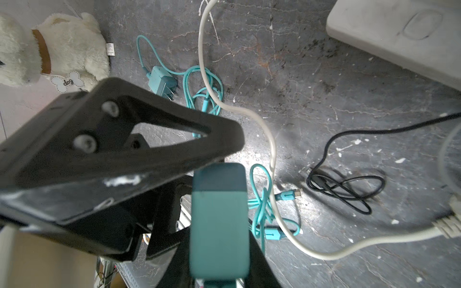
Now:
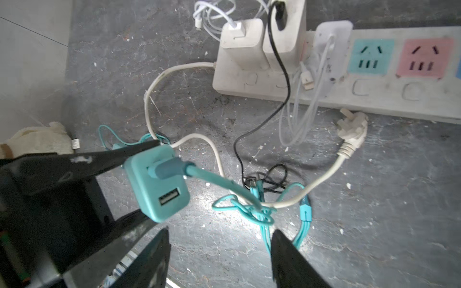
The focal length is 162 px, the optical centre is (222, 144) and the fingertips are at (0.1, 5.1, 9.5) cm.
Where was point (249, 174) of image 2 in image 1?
[320, 167]
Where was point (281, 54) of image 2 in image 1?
out of view
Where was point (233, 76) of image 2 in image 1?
[383, 9]
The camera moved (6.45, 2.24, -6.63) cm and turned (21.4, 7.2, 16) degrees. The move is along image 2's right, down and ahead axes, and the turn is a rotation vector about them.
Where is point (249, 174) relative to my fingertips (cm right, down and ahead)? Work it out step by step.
In image 1: (320, 167)
Lens distortion: small
Corrected for the turn = (320, 167) rotated by (-21.4, -7.2, -16) degrees = (313, 203)
Disparity in x = 313 - 249 = 64 px
Pixels from centre = 313 - 222 = 91 px
Depth = (focal length * move right - pixels from centre * move ahead) / disparity = (162 * 6.45 - 91 * (-6.63)) / 64 = (1044.9 - (-603.33)) / 64 = 1648.23 / 64 = 25.8 cm
Right of the camera: about 4.3 cm
Down from the camera: about 4.4 cm
From the fingertips = (right, down, depth) - fingertips = (4.3, 4.4, 25.8) - (0.1, 5.1, 9.5) = (4.2, -0.7, 16.3) cm
Would closing now pinch that exact spot? no
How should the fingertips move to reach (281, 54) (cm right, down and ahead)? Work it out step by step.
In image 1: out of view, so can't triangulate
Estimated depth: about 16.0 cm
Right of the camera: about 5.9 cm
Down from the camera: about -8.3 cm
From the fingertips = (right, down, depth) - fingertips = (5.9, -8.3, 16.0) - (0.1, 5.1, 9.5) = (5.8, -13.4, 6.5) cm
Would closing now pinch that exact spot? no
